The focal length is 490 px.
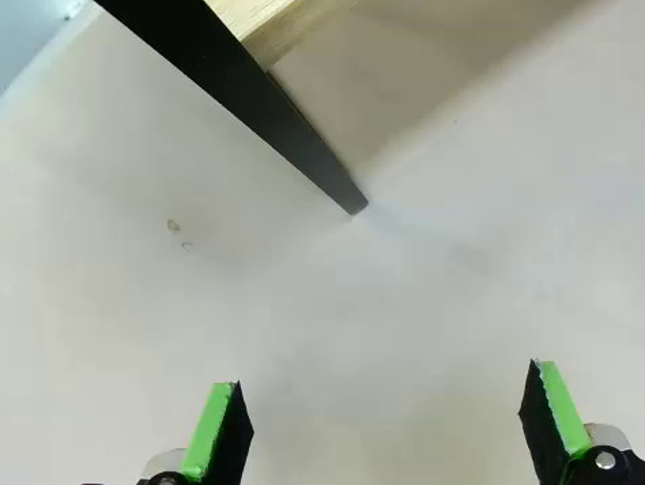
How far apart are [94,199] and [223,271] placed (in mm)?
97

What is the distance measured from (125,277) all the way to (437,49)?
0.687ft

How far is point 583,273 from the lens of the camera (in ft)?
0.703

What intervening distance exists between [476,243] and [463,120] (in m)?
0.061

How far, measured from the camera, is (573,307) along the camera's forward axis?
214mm

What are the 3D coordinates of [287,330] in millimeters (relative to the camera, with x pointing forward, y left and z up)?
(241, 17, -43)

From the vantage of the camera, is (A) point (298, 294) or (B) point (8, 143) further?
(B) point (8, 143)

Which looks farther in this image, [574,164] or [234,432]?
[574,164]

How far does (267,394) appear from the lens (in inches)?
9.43

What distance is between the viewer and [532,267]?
0.721ft

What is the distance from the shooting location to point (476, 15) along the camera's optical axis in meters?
0.237

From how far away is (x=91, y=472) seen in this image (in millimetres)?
256

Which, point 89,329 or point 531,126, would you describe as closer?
point 531,126

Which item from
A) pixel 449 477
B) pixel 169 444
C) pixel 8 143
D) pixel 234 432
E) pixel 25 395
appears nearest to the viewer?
pixel 234 432

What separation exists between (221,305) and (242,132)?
3.61 inches

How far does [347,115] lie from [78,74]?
0.185 m

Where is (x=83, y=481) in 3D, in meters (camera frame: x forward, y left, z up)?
(0.257, 0.148, -0.148)

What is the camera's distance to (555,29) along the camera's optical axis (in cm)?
22.8

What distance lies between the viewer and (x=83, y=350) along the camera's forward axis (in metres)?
0.264

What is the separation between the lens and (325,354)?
23.6 cm

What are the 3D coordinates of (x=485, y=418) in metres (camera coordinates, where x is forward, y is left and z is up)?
(0.217, -0.078, -0.084)

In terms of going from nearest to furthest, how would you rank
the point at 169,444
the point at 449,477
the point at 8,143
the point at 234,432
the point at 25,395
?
the point at 234,432
the point at 449,477
the point at 169,444
the point at 25,395
the point at 8,143

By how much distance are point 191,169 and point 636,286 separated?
9.41 inches
